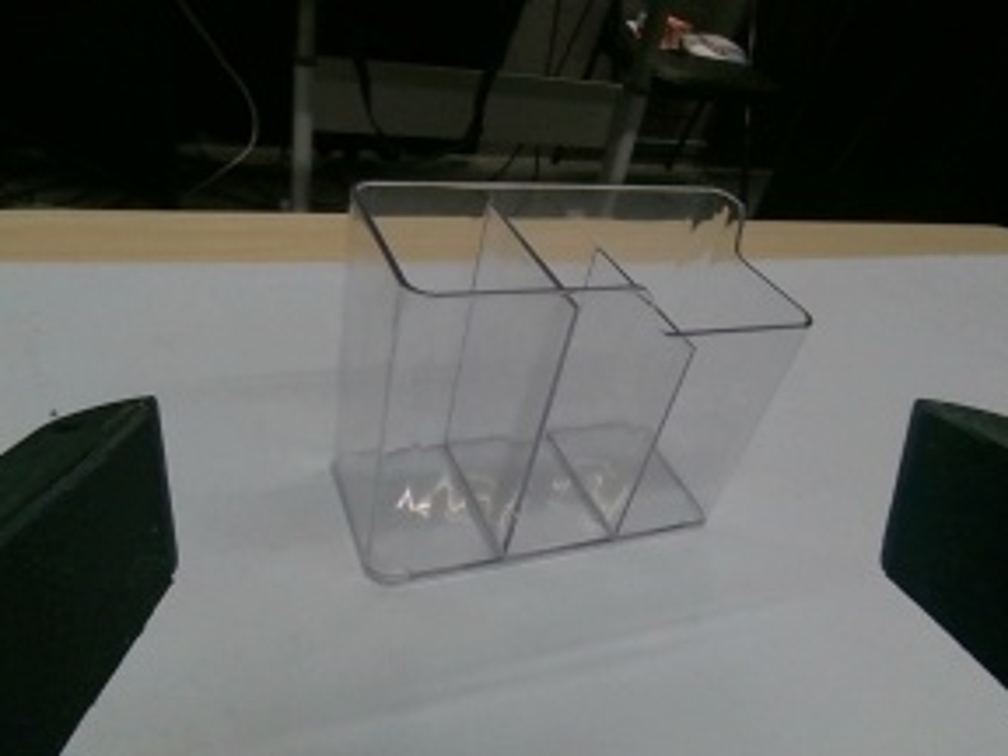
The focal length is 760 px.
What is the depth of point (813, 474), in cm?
30.9
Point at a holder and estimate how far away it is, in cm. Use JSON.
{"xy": [568, 341], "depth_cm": 18.8}
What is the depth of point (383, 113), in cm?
156.2
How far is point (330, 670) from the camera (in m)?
0.21
